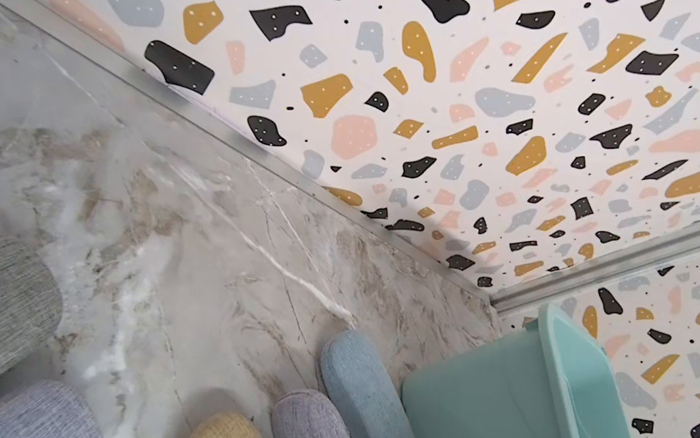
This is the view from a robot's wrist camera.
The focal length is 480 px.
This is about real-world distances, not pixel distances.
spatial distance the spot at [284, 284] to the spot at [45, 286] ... 0.202 meters
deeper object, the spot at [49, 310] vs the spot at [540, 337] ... the spot at [540, 337]
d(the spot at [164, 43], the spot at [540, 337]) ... 0.382 meters
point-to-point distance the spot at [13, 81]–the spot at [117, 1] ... 0.098 meters
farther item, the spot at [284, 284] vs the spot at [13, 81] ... the spot at [284, 284]
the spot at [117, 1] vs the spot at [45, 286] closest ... the spot at [45, 286]
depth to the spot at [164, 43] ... 0.391 meters
